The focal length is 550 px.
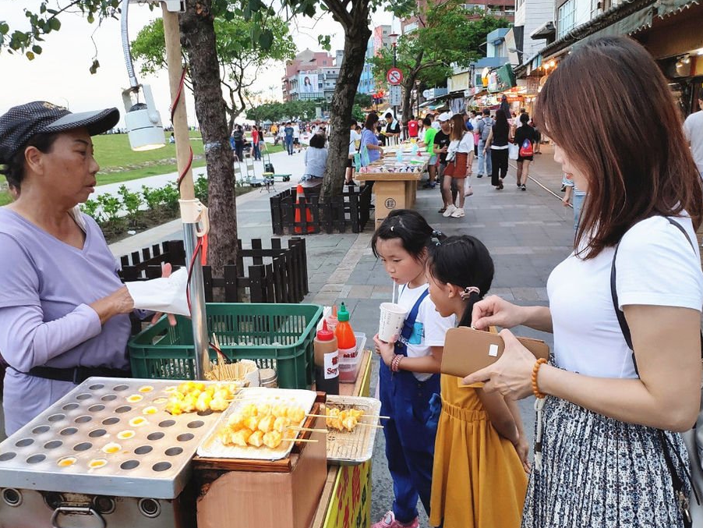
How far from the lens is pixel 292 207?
10.3 m

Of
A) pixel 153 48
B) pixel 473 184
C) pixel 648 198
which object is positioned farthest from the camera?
pixel 153 48

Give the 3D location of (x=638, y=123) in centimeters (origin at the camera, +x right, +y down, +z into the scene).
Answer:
(67, -33, 129)

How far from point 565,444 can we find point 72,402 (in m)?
1.46

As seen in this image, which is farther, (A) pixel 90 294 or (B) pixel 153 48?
(B) pixel 153 48

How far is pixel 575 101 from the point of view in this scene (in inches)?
52.9

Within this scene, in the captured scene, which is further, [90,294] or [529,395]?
[90,294]

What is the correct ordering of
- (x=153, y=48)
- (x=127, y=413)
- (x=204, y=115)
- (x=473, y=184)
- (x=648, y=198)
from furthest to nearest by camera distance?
(x=153, y=48)
(x=473, y=184)
(x=204, y=115)
(x=127, y=413)
(x=648, y=198)

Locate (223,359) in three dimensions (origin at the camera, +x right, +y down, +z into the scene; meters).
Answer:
(-0.50, 0.37, 2.15)

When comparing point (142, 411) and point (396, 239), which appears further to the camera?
point (396, 239)

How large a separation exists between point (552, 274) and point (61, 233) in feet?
5.79

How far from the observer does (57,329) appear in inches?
72.1

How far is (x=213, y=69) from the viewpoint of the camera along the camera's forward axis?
17.7 ft

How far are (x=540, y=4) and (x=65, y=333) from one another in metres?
43.1

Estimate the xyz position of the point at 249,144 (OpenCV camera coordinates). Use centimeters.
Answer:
(-608, -707, 3272)

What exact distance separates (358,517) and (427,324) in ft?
2.82

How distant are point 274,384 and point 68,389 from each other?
75 centimetres

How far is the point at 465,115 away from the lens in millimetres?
12381

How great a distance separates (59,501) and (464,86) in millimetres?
48648

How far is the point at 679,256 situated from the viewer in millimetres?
1213

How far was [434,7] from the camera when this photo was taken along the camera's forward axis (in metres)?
27.3

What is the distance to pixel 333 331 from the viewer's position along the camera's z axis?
2381 millimetres

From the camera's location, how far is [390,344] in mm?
2449
